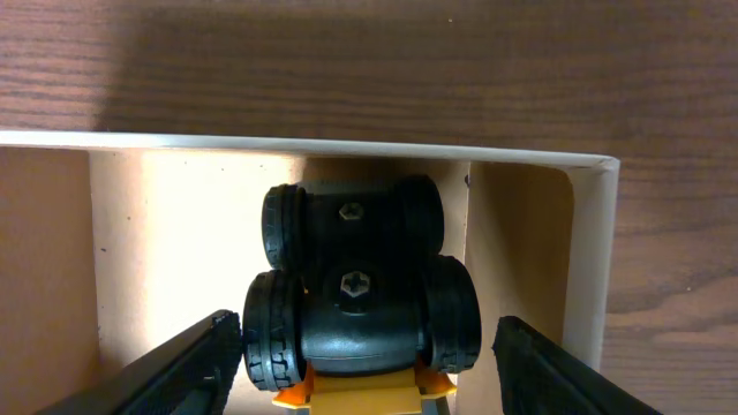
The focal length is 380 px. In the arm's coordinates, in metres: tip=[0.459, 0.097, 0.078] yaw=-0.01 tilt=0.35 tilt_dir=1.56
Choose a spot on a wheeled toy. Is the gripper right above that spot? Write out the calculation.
Wheeled toy: pixel (351, 283)
Going straight down, the gripper lands at: (364, 341)
Offset right in the picture: about -0.004 m
Offset up in the picture: about 0.014 m
Picture right, in the arm's axes = (cos(yaw), sin(yaw)) = (cos(-0.01), sin(-0.01)) = (1.000, -0.010)
Picture up, in the arm's axes = (-sin(yaw), cos(yaw)) = (0.010, 1.000)
Move = offset right * picture right + offset up * picture up = -0.004 * (1.000, -0.010) + 0.014 * (0.010, 1.000) = (-0.004, 0.014) m
New position = tip + move = (0.459, 0.097) + (-0.004, 0.014) = (0.455, 0.111) m
Length of the move = sqrt((-0.004)^2 + 0.014^2) = 0.015 m
Lined up (within 0.02 m)? 0.015 < 0.02, so yes
